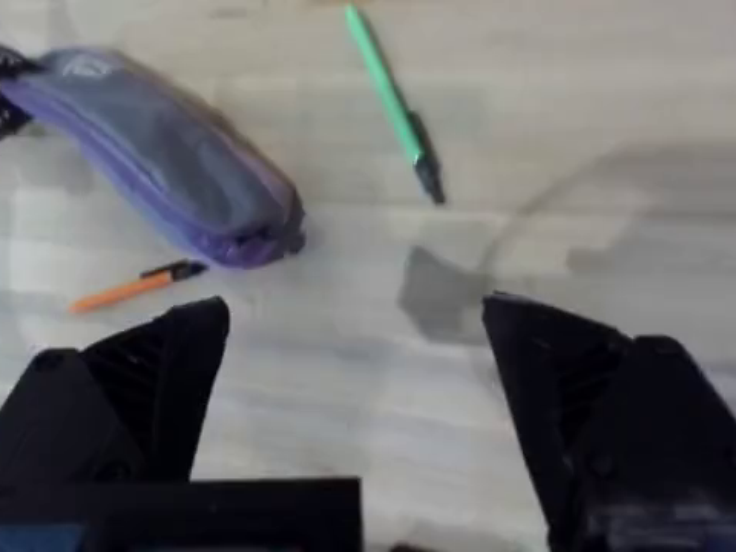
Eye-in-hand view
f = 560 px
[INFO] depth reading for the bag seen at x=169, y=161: 346 mm
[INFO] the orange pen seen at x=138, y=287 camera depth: 441 mm
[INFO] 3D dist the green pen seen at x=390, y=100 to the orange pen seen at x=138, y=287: 245 mm
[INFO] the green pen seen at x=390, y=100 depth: 358 mm
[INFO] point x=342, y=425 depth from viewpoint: 411 mm
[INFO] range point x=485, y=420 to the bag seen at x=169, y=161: 264 mm
